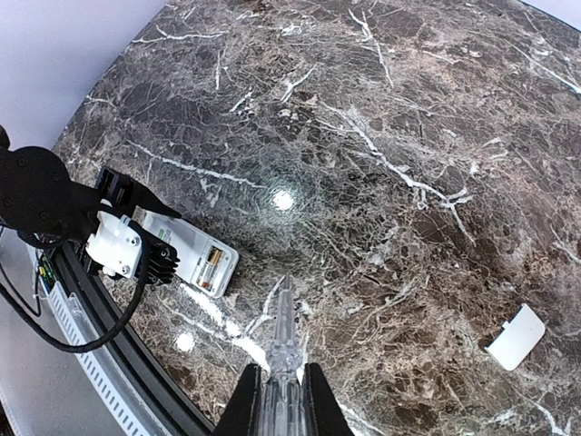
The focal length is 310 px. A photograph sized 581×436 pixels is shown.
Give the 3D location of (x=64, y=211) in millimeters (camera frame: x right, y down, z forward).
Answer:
(-147, -5, 175)

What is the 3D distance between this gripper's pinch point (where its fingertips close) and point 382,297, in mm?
199

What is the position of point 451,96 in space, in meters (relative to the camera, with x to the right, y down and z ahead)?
(0.191, -0.137, 0.297)

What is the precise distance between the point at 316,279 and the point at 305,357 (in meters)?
0.076

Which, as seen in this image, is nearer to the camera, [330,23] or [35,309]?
[330,23]

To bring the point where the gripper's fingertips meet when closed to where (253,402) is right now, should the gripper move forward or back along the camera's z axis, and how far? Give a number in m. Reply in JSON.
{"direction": "back", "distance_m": 0.027}

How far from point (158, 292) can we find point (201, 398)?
135 mm

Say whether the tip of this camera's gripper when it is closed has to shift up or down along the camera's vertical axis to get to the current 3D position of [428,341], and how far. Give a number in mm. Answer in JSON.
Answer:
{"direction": "down", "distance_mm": 58}

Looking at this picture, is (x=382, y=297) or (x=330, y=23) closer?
(x=382, y=297)

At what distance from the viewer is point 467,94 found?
0.954ft

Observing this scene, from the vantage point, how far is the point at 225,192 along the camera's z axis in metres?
0.357

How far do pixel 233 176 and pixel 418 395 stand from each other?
0.303m

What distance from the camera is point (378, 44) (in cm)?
34.7

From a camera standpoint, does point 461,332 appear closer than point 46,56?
Yes

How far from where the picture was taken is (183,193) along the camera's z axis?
1.240ft

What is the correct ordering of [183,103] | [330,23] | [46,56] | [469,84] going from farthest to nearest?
[46,56] → [183,103] → [330,23] → [469,84]

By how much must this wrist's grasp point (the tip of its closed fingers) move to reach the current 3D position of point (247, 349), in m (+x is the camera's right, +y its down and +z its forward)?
(-0.035, 0.080, 0.203)

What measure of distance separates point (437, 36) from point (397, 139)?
6.87 inches

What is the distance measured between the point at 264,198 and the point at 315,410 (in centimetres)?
28.3

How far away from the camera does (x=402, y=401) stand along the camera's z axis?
0.234 m

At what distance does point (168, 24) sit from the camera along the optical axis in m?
0.533

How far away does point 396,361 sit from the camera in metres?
0.248

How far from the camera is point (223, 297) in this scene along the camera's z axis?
321mm

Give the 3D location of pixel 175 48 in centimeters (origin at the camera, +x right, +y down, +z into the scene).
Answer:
(-19.5, -31.2, 49.0)

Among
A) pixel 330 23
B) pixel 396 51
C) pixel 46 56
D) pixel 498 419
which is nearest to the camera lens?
pixel 498 419

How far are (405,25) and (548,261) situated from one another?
337 millimetres

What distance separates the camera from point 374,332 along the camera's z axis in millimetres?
262
